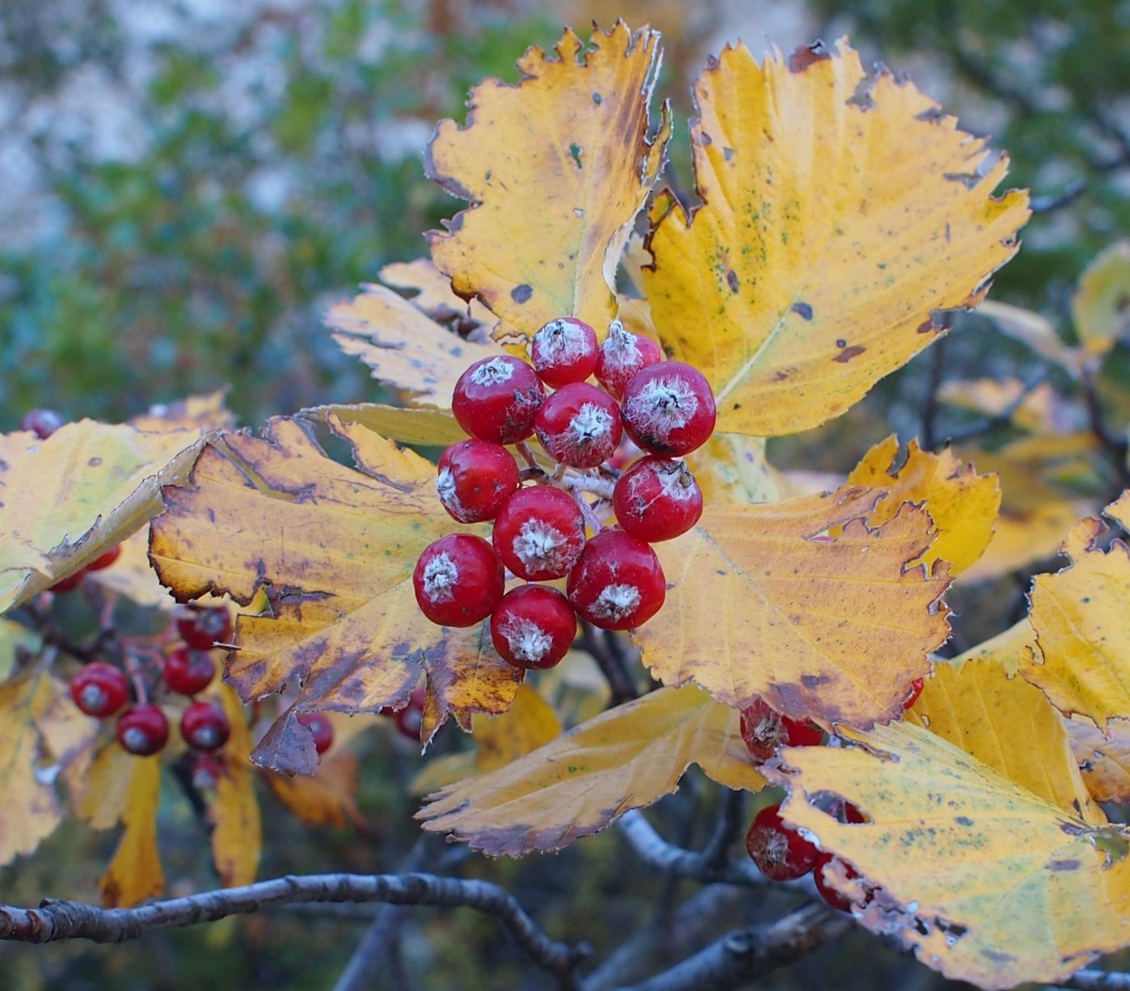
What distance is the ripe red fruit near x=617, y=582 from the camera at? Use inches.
Estimated at 7.1 inches.

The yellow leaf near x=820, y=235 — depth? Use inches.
Close to 8.1 inches.

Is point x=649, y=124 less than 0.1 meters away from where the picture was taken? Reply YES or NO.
NO

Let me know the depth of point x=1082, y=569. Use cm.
Close to 19.8 centimeters.

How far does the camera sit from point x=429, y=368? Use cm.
Maybe 22.6 centimeters.

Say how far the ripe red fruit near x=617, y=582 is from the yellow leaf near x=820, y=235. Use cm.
I'd say 5.7 centimeters.

